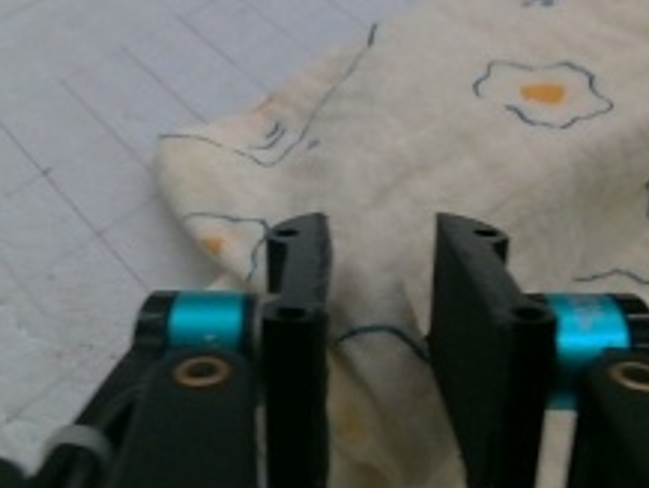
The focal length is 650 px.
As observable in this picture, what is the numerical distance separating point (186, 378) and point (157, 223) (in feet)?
0.292

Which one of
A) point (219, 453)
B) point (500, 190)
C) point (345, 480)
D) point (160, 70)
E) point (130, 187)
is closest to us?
point (219, 453)

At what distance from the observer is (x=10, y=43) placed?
0.180m

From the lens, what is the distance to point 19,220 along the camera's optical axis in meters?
0.149

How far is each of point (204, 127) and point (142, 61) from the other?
0.102ft

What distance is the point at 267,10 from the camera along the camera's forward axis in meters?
0.193

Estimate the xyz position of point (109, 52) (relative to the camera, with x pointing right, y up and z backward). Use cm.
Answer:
(-6.0, 5.4, -18.0)

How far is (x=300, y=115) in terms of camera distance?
6.46 inches

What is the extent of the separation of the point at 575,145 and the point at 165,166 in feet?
0.307

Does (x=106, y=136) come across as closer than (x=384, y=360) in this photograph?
No

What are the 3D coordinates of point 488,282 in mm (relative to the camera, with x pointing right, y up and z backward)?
(21, -5, -84)

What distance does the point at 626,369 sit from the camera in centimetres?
7.1

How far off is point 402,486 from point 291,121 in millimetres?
95

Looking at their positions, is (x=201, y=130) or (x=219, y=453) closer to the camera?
(x=219, y=453)

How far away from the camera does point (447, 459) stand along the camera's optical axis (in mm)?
103

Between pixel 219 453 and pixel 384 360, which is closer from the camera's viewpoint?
pixel 219 453

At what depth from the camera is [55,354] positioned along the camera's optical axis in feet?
0.435

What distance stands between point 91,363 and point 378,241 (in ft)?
0.209

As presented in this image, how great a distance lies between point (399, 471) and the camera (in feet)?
0.336

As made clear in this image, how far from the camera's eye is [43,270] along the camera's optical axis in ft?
0.468

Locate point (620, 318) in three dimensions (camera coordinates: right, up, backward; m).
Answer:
(0.037, -0.009, -0.080)

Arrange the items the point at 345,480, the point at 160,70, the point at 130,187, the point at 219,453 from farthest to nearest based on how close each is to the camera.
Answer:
the point at 160,70, the point at 130,187, the point at 345,480, the point at 219,453

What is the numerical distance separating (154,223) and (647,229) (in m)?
0.115
